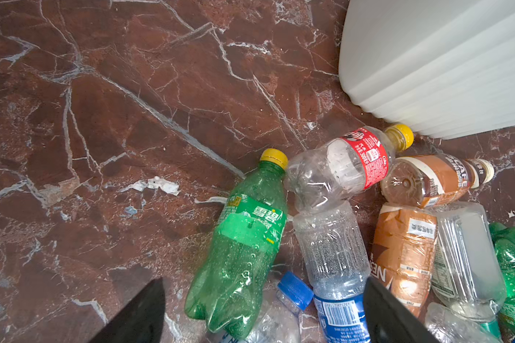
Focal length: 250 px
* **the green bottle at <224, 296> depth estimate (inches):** 8
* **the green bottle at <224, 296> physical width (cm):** 6
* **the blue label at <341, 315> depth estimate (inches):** 9
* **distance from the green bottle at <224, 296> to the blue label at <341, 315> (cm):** 11
